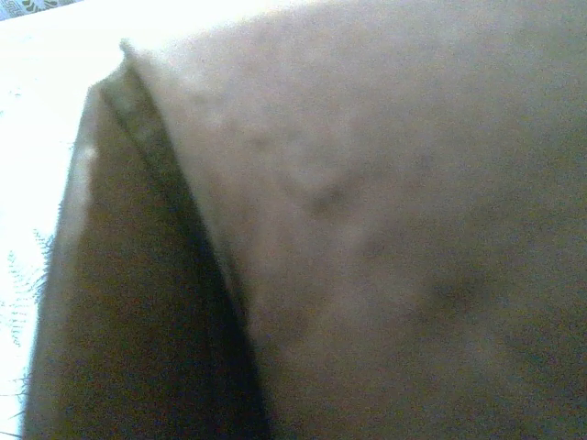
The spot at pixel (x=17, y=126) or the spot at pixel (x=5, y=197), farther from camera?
The spot at pixel (x=17, y=126) is the more distant one.
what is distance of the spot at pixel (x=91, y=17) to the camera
The depth is 34.0 centimeters.
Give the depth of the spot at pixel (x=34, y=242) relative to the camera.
20.4 centimeters, roughly.
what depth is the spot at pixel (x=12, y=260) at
It's 19.8 centimeters away.
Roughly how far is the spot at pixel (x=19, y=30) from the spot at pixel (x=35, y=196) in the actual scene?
Roughly 22.9 centimeters.
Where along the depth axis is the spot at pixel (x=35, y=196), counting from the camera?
22.3 centimeters or so.
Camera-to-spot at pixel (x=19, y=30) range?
It's 34.1 centimeters away.
